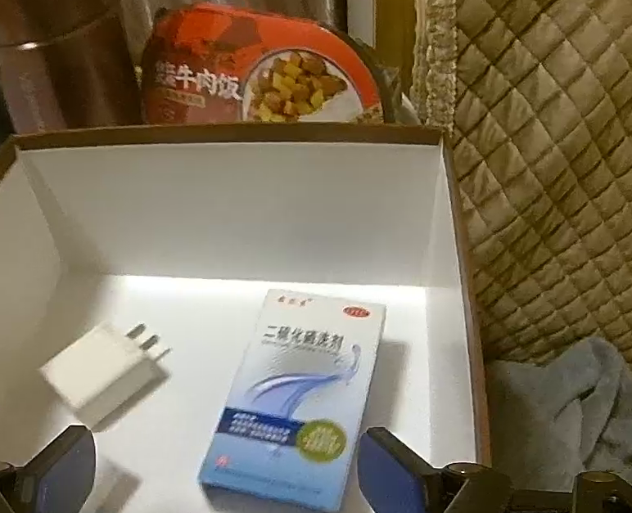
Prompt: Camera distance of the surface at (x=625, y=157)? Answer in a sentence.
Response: The surface at (x=625, y=157) has a depth from the camera of 19.2 inches.

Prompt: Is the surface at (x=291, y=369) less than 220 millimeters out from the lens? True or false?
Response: false

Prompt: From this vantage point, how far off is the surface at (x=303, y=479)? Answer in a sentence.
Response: In camera coordinates, the surface at (x=303, y=479) has a depth of 10.0 inches.

